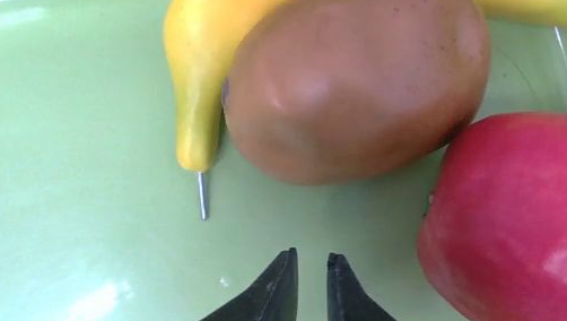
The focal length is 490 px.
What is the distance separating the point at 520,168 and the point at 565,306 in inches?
1.59

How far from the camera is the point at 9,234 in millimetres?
175

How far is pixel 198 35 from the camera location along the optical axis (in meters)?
0.155

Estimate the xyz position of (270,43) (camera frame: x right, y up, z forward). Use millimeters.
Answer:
(-3, 32, 138)

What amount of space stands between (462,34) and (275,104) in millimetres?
55

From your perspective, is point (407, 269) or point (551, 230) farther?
point (407, 269)

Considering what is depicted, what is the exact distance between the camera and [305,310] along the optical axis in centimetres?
18.5

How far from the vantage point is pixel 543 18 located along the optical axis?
169mm

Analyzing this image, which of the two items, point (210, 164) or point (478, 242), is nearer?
point (478, 242)

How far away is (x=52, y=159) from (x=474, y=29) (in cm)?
14.4

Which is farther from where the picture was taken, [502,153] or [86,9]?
[86,9]

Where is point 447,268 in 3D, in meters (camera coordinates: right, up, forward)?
(0.050, -0.033, 0.143)

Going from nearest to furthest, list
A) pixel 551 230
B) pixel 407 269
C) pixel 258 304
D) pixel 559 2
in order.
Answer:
pixel 258 304 → pixel 551 230 → pixel 559 2 → pixel 407 269

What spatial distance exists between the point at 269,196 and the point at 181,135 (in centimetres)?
3.9

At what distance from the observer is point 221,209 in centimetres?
18.3

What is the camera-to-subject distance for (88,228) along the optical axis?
0.178m

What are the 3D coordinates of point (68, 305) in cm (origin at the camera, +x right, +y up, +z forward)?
(-7.5, -5.1, 17.6)

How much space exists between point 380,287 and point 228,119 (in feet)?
0.297

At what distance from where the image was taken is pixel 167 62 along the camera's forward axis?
18.2 centimetres

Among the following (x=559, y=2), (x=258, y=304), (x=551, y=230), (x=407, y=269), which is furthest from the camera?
(x=407, y=269)

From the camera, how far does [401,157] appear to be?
14.2 centimetres

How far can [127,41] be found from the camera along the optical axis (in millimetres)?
179

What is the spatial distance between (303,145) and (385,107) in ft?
0.080
